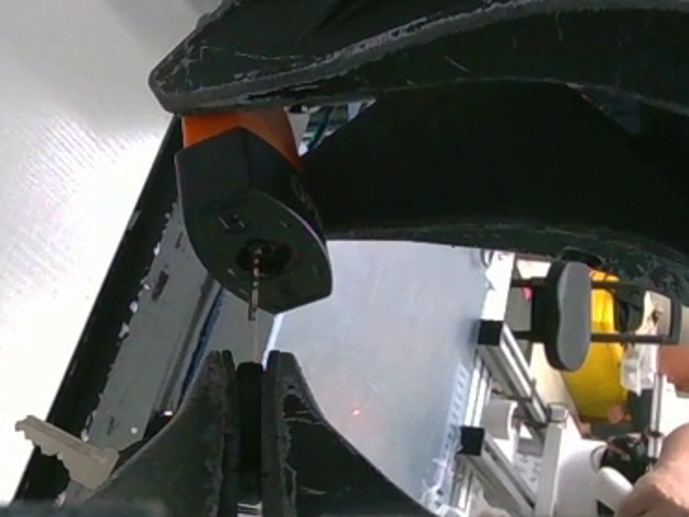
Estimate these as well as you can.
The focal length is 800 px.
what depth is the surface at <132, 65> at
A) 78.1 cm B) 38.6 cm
B
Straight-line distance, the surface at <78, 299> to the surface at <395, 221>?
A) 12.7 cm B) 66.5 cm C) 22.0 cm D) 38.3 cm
C
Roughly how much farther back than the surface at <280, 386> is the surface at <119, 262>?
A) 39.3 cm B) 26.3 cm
B
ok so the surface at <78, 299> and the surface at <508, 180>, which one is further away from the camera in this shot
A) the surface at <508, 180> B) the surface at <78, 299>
B
